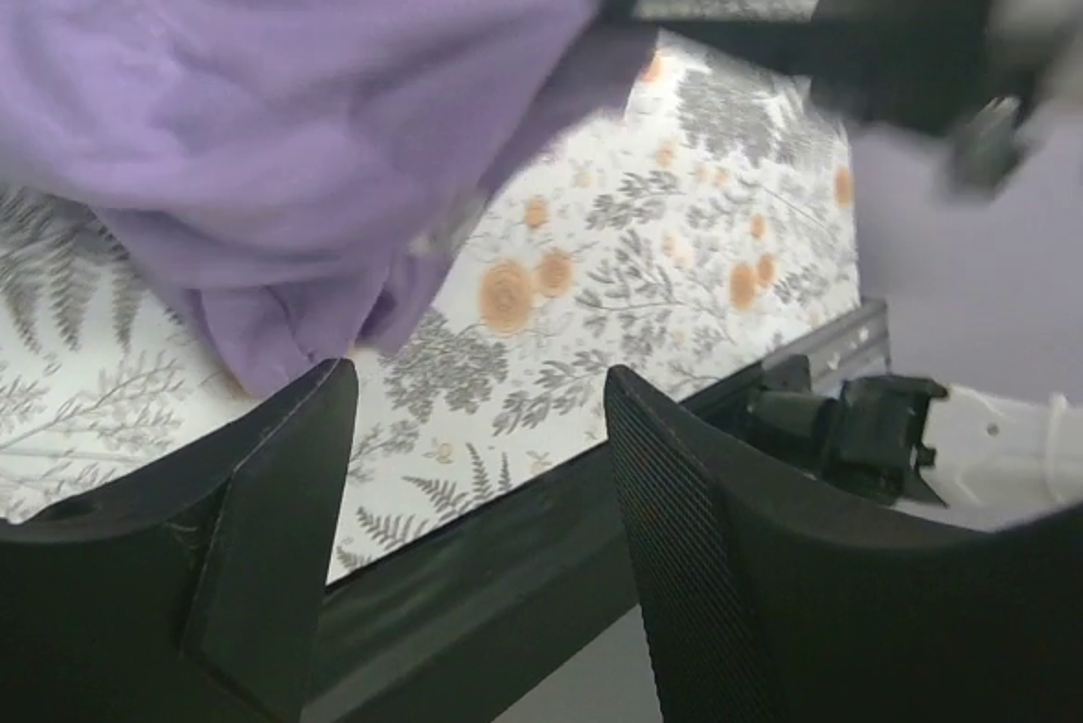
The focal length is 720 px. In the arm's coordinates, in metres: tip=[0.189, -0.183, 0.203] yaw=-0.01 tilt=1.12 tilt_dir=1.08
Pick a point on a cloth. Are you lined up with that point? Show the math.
Cloth: at (280, 52)
Spot straight below the gripper: (156, 348)
Offset right in the picture ≈ 0.006 m
Offset up in the picture ≈ 0.097 m
Picture right, in the arm's axes = (cos(yaw), sin(yaw)) = (cos(-0.01), sin(-0.01)) = (1.000, -0.010)
Picture up, in the arm's axes = (-sin(yaw), cos(yaw)) = (0.010, 1.000)
Move = offset right · picture right + offset up · picture up = 0.006 · (1.000, -0.010) + 0.097 · (0.010, 1.000) = (0.007, 0.097) m
Target = tip + move = (0.189, -0.183) + (0.007, 0.097) = (0.196, -0.086) m
Length of the move = √(0.007² + 0.097²) = 0.097 m
Lined up (within 0.02 m)? 0.097 ≥ 0.02, so no
